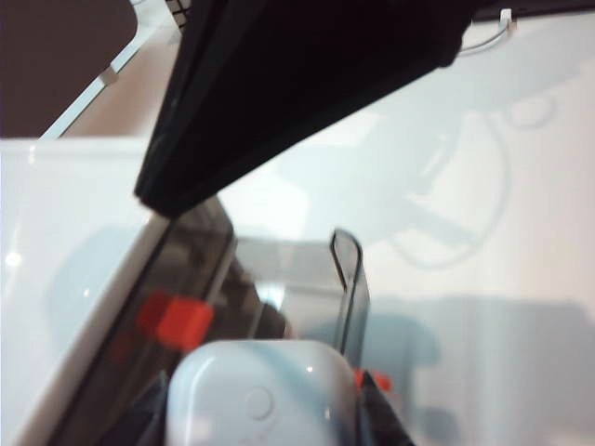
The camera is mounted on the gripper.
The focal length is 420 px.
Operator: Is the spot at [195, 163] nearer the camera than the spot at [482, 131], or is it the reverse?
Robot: The spot at [195, 163].
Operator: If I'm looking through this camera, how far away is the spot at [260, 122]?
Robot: 0.108m.
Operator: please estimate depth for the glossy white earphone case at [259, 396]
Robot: 0.085m.
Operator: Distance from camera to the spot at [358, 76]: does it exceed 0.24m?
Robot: No.
